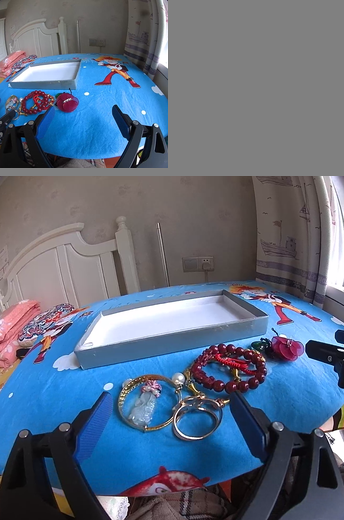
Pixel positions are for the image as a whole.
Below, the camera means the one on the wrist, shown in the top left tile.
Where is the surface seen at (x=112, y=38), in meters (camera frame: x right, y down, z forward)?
(0.294, -0.475, 0.699)

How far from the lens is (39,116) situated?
0.254 ft

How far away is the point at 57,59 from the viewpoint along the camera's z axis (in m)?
0.470

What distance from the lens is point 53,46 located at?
872 mm

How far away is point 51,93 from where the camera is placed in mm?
207

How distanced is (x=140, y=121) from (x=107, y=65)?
0.284m

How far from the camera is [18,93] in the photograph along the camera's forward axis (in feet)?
0.682

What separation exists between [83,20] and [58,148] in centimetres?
97.3

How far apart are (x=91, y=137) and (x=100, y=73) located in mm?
221

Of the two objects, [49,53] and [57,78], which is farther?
[49,53]

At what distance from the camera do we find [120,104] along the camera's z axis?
16.1 centimetres

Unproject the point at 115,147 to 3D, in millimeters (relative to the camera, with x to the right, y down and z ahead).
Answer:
(49, 99, 88)

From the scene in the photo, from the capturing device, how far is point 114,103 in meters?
0.167

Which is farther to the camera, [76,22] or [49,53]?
[49,53]

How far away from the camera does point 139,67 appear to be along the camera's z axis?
445 mm

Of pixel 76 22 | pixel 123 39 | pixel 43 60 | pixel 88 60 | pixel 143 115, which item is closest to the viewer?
pixel 143 115

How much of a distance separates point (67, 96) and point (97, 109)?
2.66 inches
